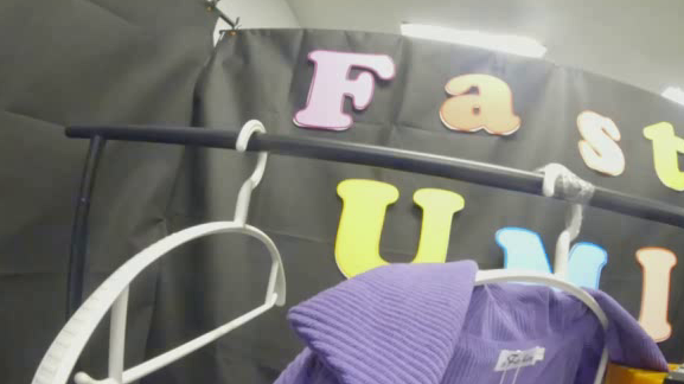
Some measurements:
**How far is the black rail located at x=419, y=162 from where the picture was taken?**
28.9 centimetres

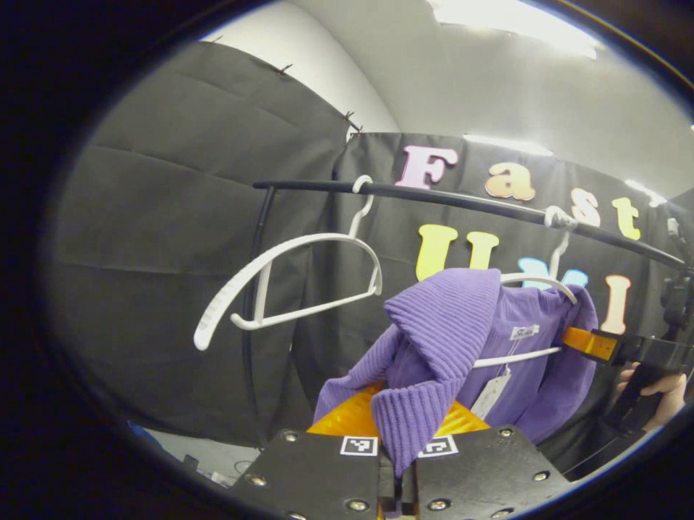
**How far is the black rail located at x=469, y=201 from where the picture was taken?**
23.2 centimetres

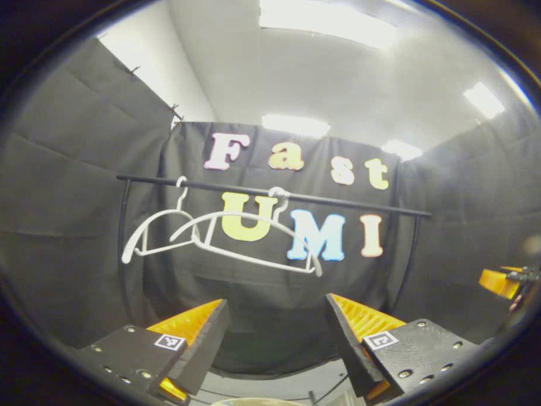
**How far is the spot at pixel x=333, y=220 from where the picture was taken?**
108.9 centimetres

